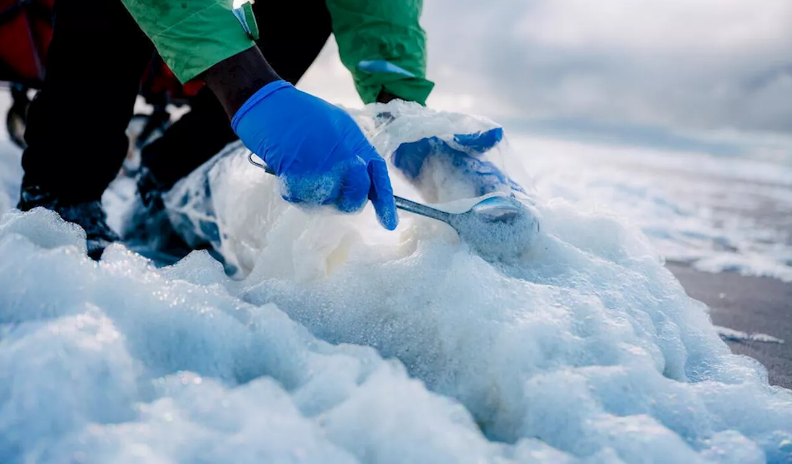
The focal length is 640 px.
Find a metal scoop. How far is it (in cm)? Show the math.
Location: (478, 224)
Opposite edges: (248, 160), (533, 236)
Span in pixels = √((533 − 248)² + (236 − 160)²) = 295 px
True span ≈ 30.6 cm
Distance from the camera = focal length × true span ÷ span in pixels = 640 × 30.6 ÷ 295 = 66.4 cm
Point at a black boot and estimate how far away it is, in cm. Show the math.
Location: (73, 215)
Opposite edges: (22, 187), (118, 240)
Span in pixels = √((118 − 22)² + (240 − 187)²) = 110 px
True span ≈ 13.7 cm
Distance from the camera = focal length × true span ÷ span in pixels = 640 × 13.7 ÷ 110 = 79.7 cm
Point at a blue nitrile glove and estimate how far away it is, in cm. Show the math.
Location: (315, 150)
Opposite edges: (249, 99), (398, 217)
Span in pixels = √((398 − 249)² + (217 − 99)²) = 190 px
True span ≈ 18.0 cm
Distance from the camera = focal length × true span ÷ span in pixels = 640 × 18.0 ÷ 190 = 60.6 cm
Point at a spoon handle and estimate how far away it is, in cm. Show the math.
Location: (398, 198)
Opposite edges: (248, 159), (449, 218)
Span in pixels = √((449 − 248)² + (218 − 159)²) = 209 px
True span ≈ 21.5 cm
Distance from the camera = focal length × true span ÷ span in pixels = 640 × 21.5 ÷ 209 = 65.8 cm
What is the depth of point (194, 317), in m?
0.525
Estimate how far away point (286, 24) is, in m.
0.964
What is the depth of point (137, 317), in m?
0.513
